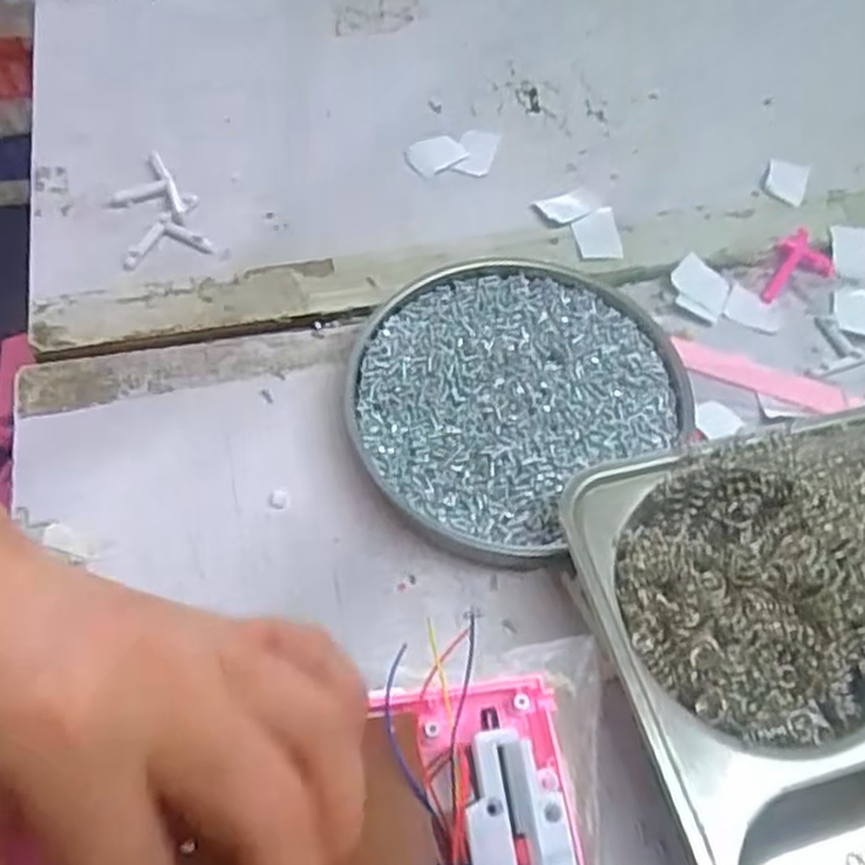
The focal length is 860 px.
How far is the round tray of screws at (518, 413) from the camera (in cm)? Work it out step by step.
Edges: (397, 511), (630, 297)
Actual size ≈ 13.1 cm
Size in pixels = √((630 - 397)² + (511 - 297)²) = 316 px
Distance = focal length · actual size / size in pixels = 860 · 13.1 / 316 = 35.7 cm
